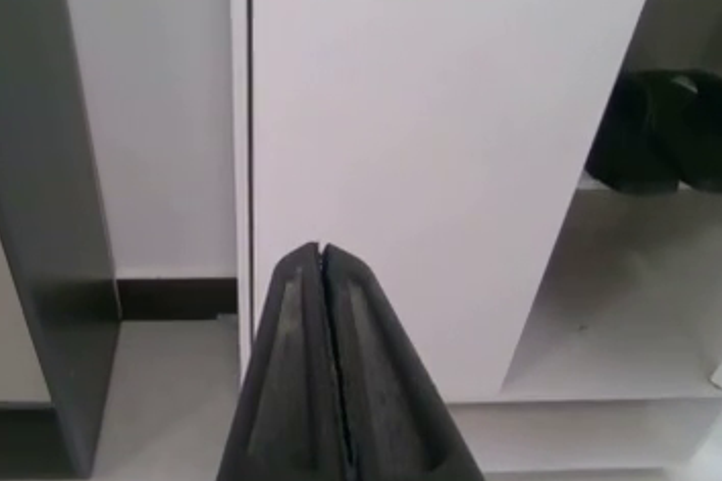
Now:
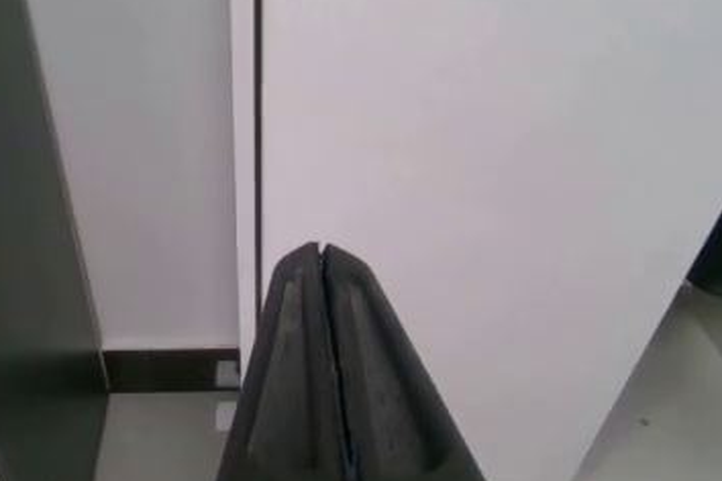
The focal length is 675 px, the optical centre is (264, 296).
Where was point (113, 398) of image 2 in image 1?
[124, 325]
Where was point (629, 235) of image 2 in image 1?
[536, 125]
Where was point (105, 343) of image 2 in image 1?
[118, 272]
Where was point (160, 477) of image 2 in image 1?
[166, 388]
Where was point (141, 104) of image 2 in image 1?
[154, 52]
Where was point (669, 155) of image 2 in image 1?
[560, 57]
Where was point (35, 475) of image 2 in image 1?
[64, 357]
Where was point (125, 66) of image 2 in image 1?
[140, 17]
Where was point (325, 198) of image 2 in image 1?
[299, 90]
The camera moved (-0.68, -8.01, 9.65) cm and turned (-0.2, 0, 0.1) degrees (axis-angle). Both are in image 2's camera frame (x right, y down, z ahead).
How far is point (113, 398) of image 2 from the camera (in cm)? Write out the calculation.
Match in image 1: (124, 325)
Lens distortion: small
Corrected for the turn = (124, 325) rotated by (0.2, 0, -0.1) degrees = (124, 323)
Shift in y = 323 - 398 = -75 px
Pixels from centre = 323 - 296 = 27 px
Depth = (focal length × move down - pixels from centre × move ahead) / shift = (675 × (-8.01) - 27 × 9.65) / (-75) = (-5406.75 - 260.55) / (-75) = -5667.3 / (-75) = 75.6 cm
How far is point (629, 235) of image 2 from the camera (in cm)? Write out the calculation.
Match in image 1: (536, 125)
Lens distortion: small
Corrected for the turn = (536, 125) rotated by (0.2, 0, -0.1) degrees = (536, 122)
Shift in y = 122 - 235 = -113 px
Pixels from centre = 122 - 296 = -174 px
Depth = (focal length × move down - pixels from centre × move ahead) / shift = (675 × (-8.01) - (-174) × 9.65) / (-113) = (-5406.75 - (-1679.1)) / (-113) = -3727.65 / (-113) = 33.0 cm
